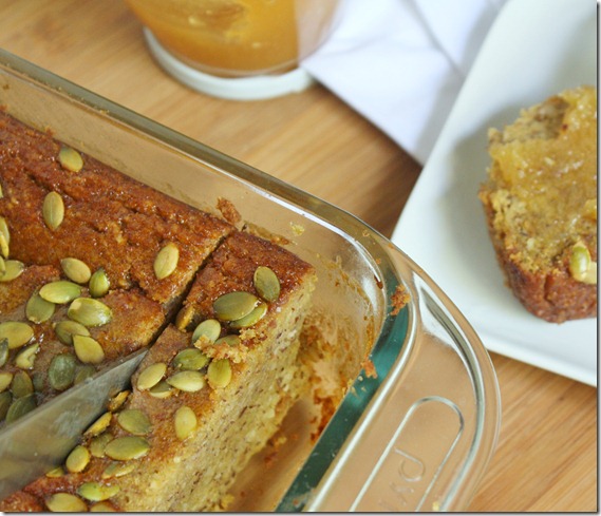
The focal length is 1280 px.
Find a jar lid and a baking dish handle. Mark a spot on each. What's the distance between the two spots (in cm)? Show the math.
Jar lid: pixel (224, 82), depth ≈ 50.8 cm
Baking dish handle: pixel (420, 416), depth ≈ 36.7 cm
Difference in the image plane ≈ 13.2 cm
Depth difference = 50.8 - 36.7 = 14.1 cm
Total distance = √(difference in the image plane² + depth difference²) = √(13.2² + 14.1²) = 19.3 cm
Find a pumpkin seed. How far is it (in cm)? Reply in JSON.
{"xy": [127, 447], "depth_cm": 36.6}
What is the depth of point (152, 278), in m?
0.39
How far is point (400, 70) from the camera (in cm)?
51.3
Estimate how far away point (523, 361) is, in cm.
45.5
